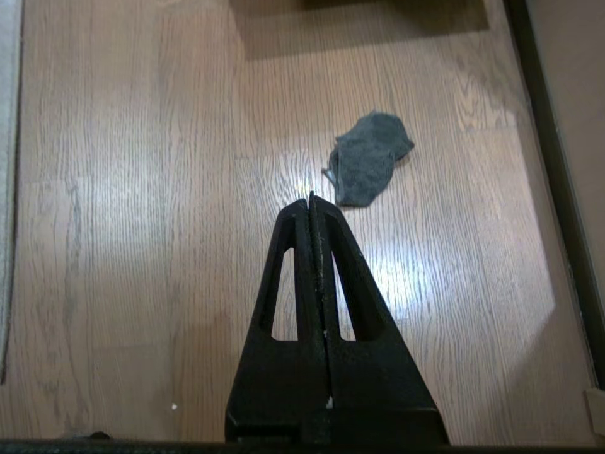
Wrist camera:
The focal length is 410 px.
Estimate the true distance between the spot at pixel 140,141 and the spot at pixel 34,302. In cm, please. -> About 32.7 cm, straight-line.
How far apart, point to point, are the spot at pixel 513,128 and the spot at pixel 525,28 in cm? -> Just about 16.9 cm.
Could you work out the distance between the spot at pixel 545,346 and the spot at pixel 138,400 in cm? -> Approximately 63.4 cm.
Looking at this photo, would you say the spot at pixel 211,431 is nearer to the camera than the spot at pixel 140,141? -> Yes.
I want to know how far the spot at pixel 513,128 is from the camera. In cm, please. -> Maybe 71.6 cm.
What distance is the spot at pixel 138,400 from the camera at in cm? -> Approximately 61.6 cm.
